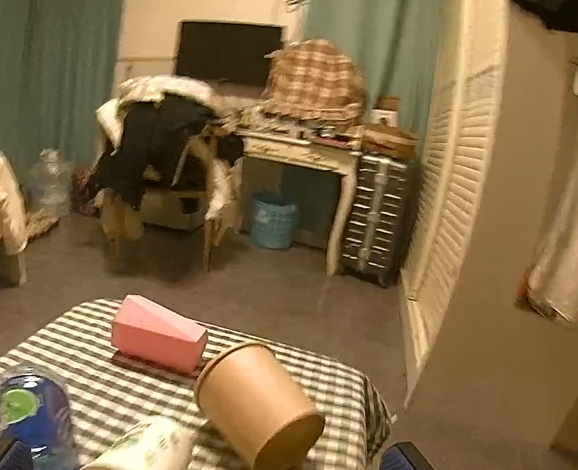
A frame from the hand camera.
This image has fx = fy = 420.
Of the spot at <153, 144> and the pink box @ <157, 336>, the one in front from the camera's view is the pink box @ <157, 336>.
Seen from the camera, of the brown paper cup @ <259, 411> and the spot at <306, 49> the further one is the spot at <306, 49>.
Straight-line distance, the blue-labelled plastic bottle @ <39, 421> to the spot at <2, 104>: 12 ft.
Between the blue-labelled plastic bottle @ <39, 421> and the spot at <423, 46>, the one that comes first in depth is the blue-labelled plastic bottle @ <39, 421>.
